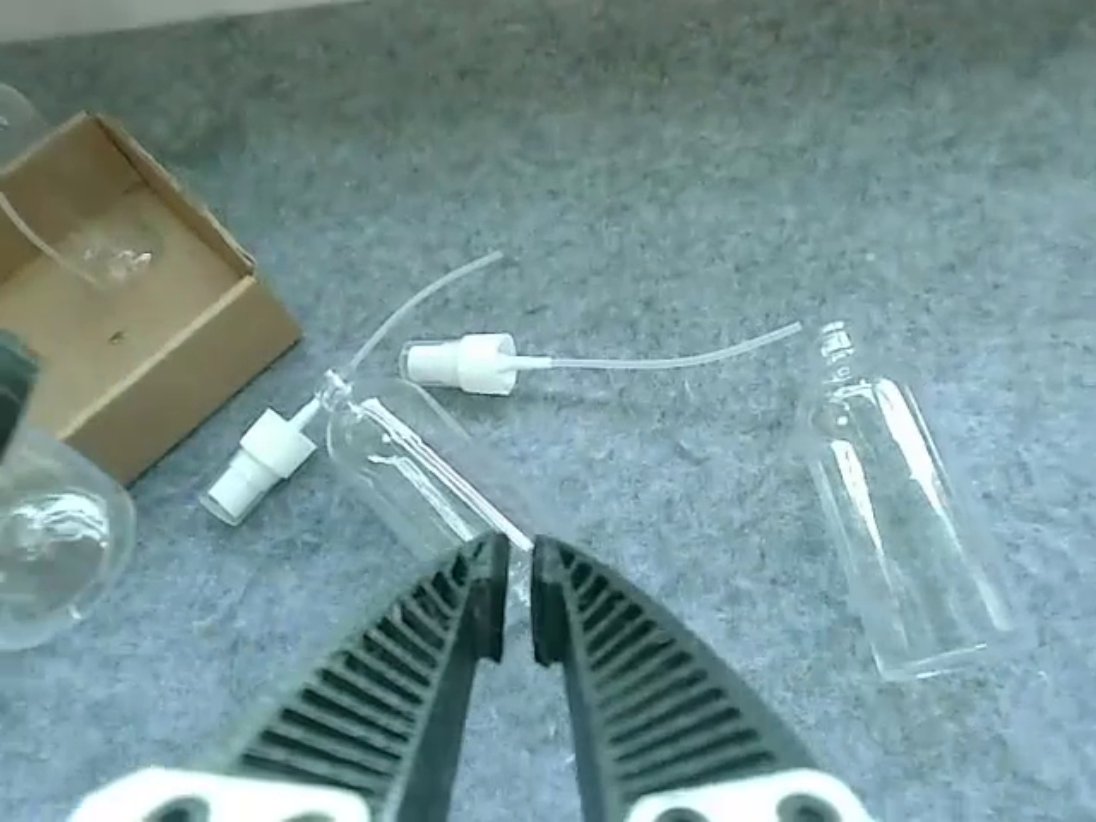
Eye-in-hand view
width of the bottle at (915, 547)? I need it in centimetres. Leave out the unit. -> 4.2
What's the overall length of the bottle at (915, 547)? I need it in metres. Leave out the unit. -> 0.124
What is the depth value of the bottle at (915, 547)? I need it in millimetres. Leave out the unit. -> 244
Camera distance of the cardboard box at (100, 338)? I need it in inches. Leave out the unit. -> 13.4
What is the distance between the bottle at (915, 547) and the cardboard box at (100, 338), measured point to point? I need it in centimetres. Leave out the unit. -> 33.8
